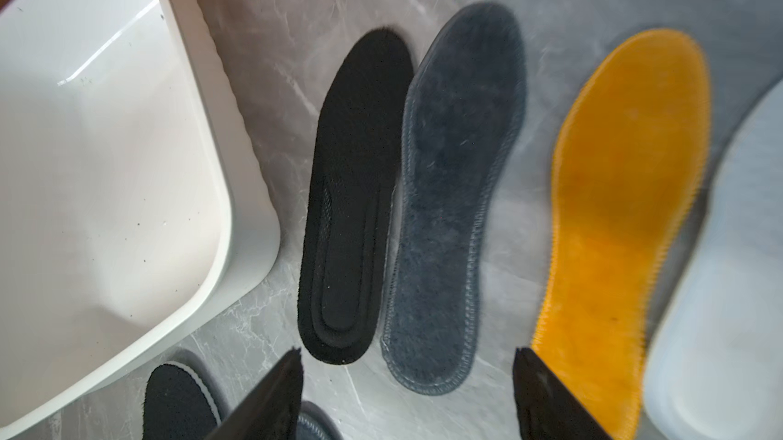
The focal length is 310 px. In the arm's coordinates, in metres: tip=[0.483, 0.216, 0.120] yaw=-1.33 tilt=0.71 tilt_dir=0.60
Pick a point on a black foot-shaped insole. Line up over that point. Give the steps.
Black foot-shaped insole: at (355, 167)
Going straight down, the gripper lands at: (460, 307)
Gap right in the picture: about -0.079 m
Gap up in the picture: about 0.094 m
Picture right, in the arm's axes = (cos(yaw), sin(yaw)) = (cos(-1.33), sin(-1.33)) = (0.238, -0.971)
Picture up, in the arm's axes = (-sin(yaw), cos(yaw)) = (0.971, 0.238)
Move = gap right * picture right + gap up * picture up = -0.079 * (0.238, -0.971) + 0.094 * (0.971, 0.238) = (0.072, 0.099) m
New position = tip + move = (0.483, 0.216) + (0.072, 0.099) = (0.555, 0.315) m
Length of the move = sqrt(0.072^2 + 0.099^2) = 0.122 m
Lined up before moving (within 0.02 m)? 0.122 >= 0.02, so no
